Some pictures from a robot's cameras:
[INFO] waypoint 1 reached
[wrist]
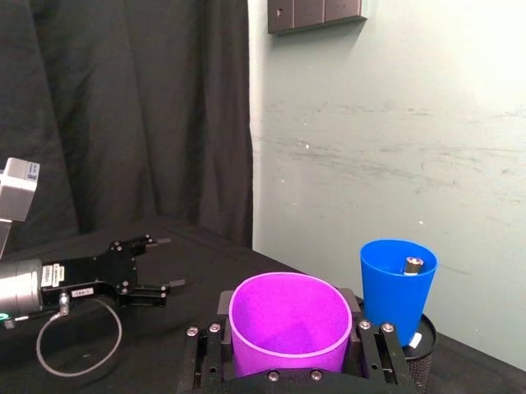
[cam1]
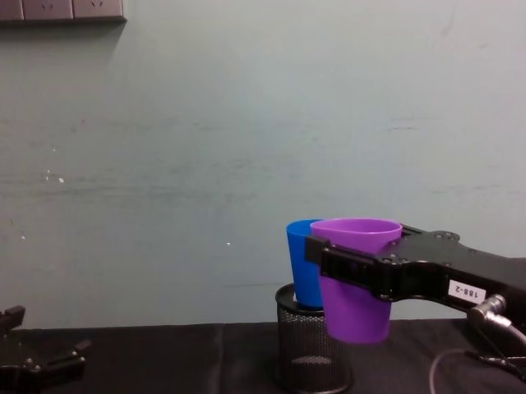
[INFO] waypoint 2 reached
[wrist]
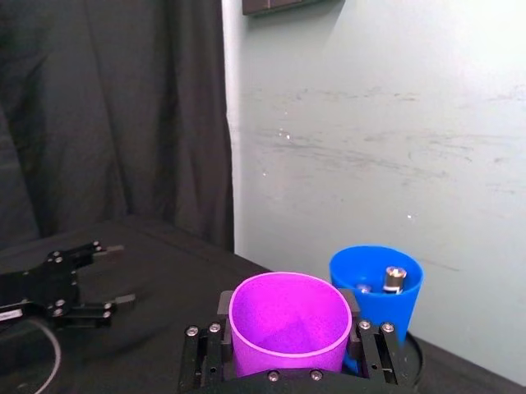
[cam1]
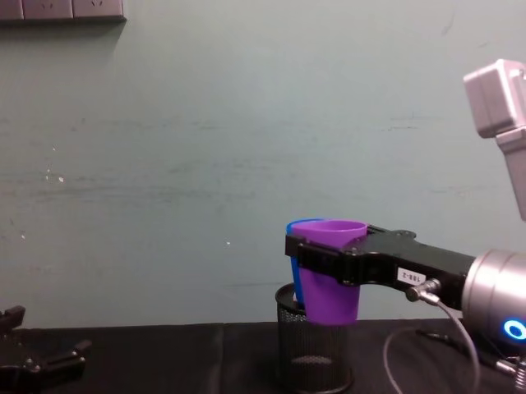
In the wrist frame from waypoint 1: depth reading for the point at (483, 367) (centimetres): 38.4
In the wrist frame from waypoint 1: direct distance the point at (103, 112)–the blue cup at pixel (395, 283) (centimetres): 73.3
